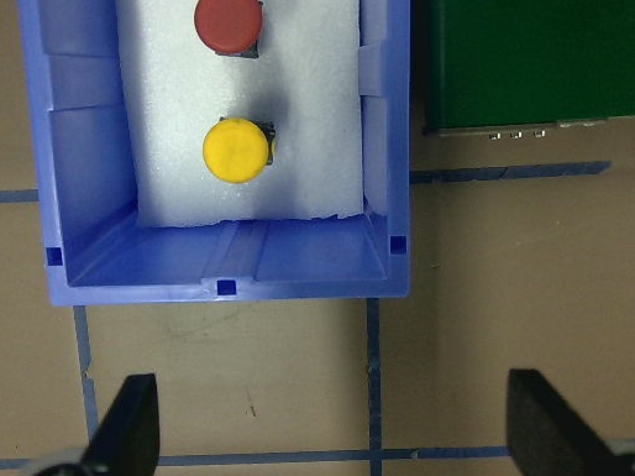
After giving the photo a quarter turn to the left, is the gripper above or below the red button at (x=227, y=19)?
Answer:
above
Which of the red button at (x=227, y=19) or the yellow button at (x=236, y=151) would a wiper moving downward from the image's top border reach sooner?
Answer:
the red button
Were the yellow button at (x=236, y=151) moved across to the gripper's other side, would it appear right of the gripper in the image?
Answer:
yes
